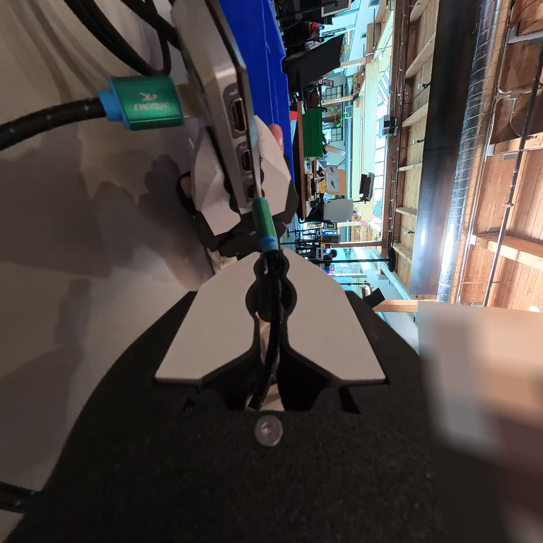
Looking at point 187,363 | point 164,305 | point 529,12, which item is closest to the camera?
point 187,363

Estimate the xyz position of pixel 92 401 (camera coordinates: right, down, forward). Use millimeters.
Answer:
(-45, 33, 58)

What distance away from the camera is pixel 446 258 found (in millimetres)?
3522

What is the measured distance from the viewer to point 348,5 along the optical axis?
2396mm

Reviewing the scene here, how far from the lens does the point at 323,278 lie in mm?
103

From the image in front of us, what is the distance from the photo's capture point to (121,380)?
2.47 inches

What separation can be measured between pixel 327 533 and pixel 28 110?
22.5 cm

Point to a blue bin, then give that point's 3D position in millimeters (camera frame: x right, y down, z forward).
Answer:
[258, 57], at (-16, -273, 291)

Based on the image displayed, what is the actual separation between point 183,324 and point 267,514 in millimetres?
56

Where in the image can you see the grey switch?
(232, 95)

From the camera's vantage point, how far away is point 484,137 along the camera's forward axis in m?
2.87

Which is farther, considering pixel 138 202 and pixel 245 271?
pixel 138 202

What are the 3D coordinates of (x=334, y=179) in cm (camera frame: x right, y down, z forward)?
(70.4, -102.7, 254.6)

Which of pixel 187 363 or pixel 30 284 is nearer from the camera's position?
pixel 187 363

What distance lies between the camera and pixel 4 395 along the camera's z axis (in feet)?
0.40

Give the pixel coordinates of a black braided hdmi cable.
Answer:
(272,323)

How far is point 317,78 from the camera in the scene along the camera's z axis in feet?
6.33

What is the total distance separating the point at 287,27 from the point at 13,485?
426.7 cm

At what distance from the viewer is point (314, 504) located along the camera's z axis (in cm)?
4.0

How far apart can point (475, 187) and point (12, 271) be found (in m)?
4.28
